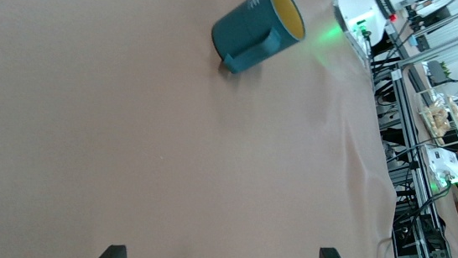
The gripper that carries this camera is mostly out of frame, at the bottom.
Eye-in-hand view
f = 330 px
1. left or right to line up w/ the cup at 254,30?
right
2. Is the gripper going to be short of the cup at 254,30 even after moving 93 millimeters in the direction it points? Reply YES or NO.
YES
